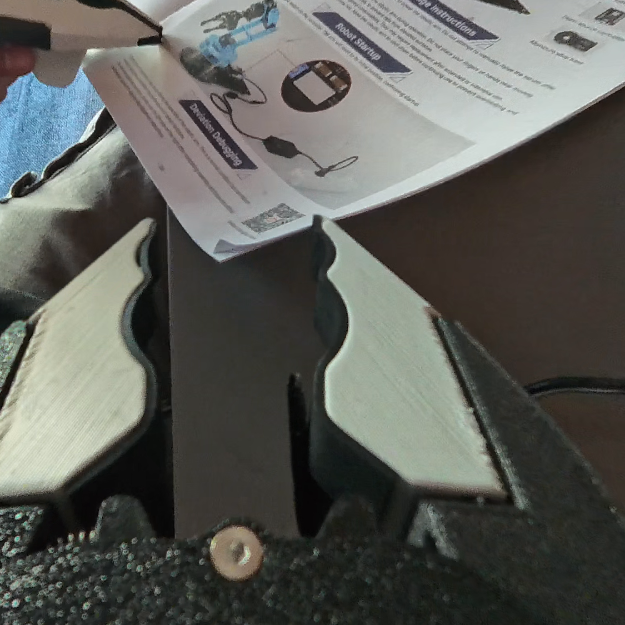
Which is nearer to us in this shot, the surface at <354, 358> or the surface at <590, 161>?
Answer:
The surface at <354, 358>
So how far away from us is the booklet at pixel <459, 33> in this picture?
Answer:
Around 8.6 inches
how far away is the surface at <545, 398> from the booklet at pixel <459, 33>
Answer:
Around 6.8 inches
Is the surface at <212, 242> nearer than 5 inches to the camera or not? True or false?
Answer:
False
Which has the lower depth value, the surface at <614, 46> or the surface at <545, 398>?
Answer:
The surface at <545, 398>
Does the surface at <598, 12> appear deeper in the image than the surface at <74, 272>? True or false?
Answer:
False
